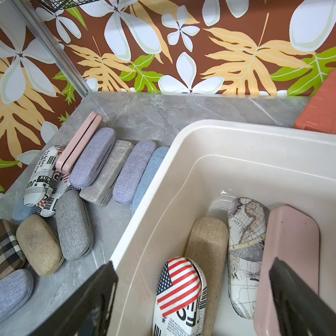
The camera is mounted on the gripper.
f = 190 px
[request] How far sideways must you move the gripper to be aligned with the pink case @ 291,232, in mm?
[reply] My estimate is 147mm to the right.
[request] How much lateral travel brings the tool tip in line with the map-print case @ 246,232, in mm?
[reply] Roughly 90mm to the right.
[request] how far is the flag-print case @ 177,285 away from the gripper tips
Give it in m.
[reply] Estimated at 0.150m.
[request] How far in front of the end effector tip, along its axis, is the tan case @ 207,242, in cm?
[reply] Something like 14.9cm.
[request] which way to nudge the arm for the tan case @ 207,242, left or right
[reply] Easy: right.
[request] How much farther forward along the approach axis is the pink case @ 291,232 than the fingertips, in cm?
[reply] It's 14.0cm.
